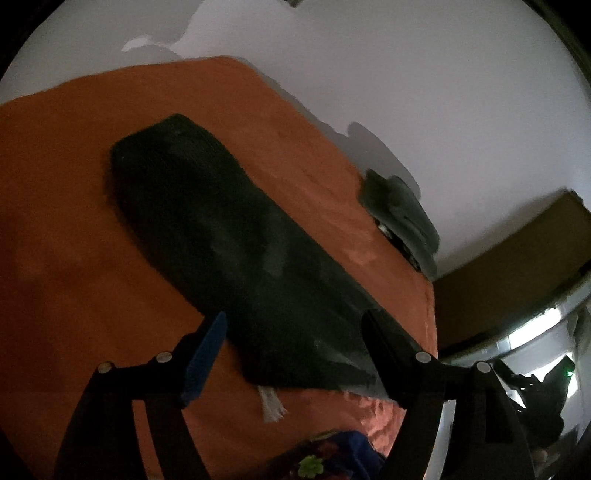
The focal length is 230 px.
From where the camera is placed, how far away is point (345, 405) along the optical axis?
346 mm

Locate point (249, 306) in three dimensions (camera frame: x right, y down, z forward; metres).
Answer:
(-0.066, 0.080, 0.318)

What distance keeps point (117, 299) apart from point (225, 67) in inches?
33.35

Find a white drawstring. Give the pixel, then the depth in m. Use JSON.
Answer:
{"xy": [272, 404], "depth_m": 0.275}

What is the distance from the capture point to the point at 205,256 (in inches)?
11.88

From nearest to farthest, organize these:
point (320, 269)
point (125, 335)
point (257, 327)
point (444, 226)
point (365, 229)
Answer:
point (125, 335), point (257, 327), point (320, 269), point (365, 229), point (444, 226)

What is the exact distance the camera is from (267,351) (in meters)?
0.30

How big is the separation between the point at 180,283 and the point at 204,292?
36 millimetres

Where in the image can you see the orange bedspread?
(74, 259)

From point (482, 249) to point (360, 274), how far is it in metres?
1.13

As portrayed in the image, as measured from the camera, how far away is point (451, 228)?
1.07 meters

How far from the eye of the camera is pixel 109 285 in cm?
20.8

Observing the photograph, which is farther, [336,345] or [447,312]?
[447,312]

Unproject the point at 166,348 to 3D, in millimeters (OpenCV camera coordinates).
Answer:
(-157, 120, 226)

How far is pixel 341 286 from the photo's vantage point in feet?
1.50

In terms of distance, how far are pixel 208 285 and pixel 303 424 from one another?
26.2 centimetres

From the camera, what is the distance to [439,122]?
2.507 feet

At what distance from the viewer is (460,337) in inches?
37.29

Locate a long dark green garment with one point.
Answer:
(236, 236)

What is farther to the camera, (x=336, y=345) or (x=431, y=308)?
(x=431, y=308)
